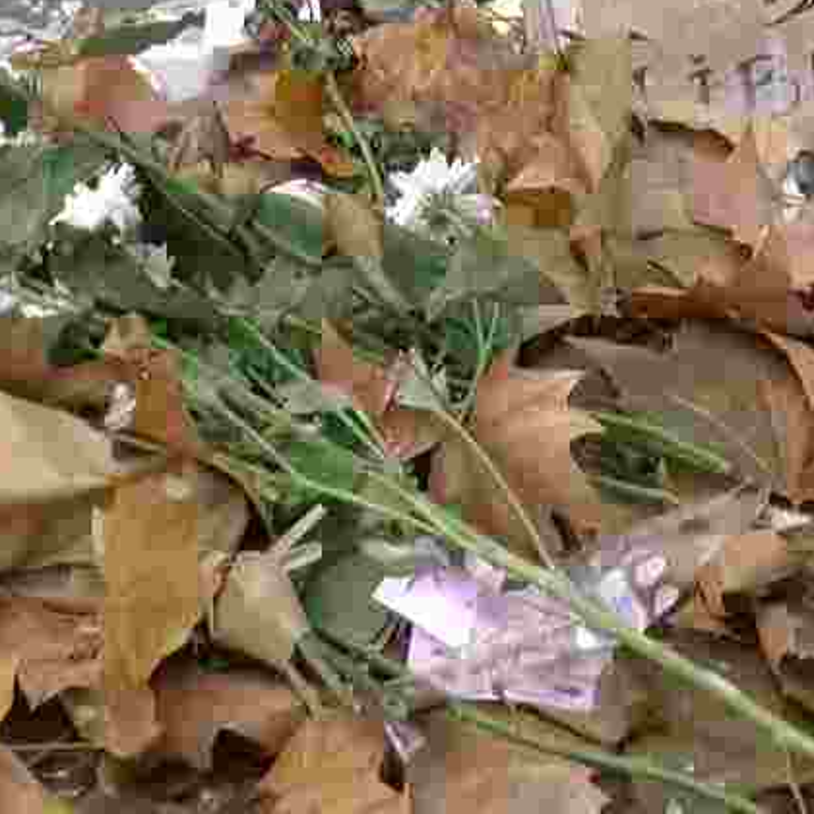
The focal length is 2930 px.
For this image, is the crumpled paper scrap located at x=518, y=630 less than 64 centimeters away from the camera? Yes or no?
No
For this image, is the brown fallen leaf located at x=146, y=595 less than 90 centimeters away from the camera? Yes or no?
No
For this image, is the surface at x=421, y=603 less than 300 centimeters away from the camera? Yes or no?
Yes
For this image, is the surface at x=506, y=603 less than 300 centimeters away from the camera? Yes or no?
Yes
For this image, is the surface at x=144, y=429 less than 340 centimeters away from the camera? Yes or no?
Yes
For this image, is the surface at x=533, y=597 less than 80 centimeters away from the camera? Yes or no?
No
